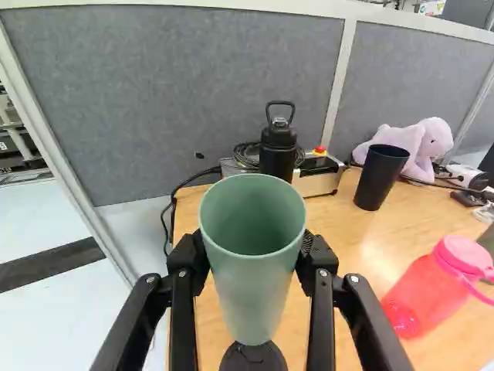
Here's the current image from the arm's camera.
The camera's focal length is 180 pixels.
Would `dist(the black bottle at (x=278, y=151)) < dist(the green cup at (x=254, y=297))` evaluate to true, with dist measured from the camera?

no

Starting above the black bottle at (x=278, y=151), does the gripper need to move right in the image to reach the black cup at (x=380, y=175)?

yes

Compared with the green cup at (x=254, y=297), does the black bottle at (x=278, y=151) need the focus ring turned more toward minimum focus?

no

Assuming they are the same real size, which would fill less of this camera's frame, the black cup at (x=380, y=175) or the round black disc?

the black cup

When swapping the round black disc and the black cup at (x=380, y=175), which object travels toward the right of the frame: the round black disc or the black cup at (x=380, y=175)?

the round black disc

